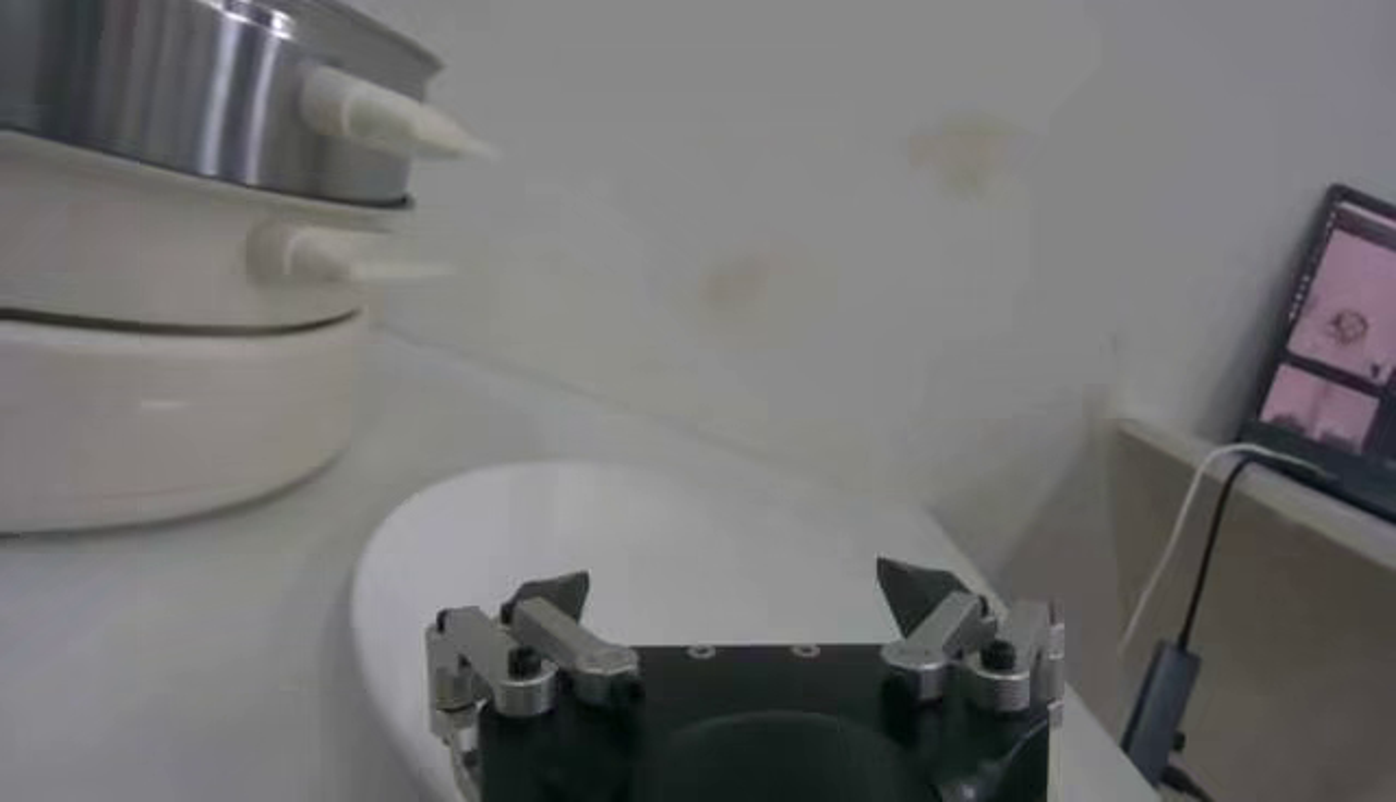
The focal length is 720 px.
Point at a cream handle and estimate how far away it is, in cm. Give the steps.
Position in the image: (360, 112)
Edges: (302, 91), (467, 154)
Size in pixels = √((467 − 302)² + (154 − 91)²) = 177 px
Actual size ≈ 6.7 cm
Depth = focal length × actual size / size in pixels = 720 × 6.7 / 177 = 27.3 cm
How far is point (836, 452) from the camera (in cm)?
70.8
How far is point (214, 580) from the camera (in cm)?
28.6
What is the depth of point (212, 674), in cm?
24.4
